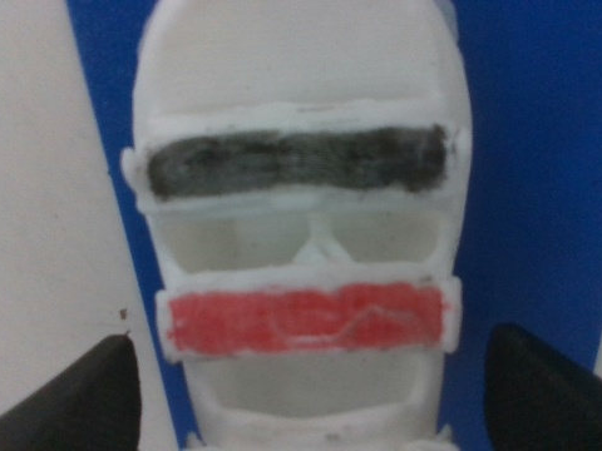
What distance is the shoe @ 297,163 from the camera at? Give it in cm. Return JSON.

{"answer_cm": 8.6}

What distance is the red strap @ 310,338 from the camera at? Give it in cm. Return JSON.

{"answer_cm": 9.1}

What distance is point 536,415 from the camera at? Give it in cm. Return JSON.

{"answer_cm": 9.8}

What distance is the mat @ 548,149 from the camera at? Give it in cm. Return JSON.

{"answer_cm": 11.6}

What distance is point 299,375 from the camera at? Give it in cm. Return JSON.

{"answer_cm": 9.5}

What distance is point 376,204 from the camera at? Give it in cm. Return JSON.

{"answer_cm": 8.8}

